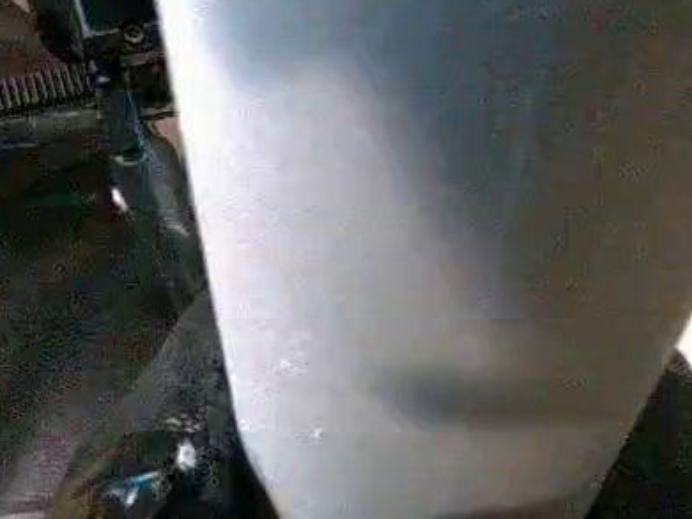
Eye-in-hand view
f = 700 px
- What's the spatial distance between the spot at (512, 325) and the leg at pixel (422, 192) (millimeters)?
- 13 millimetres
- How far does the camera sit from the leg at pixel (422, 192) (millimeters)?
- 45 millimetres
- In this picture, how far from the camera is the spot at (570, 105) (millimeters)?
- 41 millimetres
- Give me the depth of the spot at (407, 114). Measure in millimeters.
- 42 millimetres
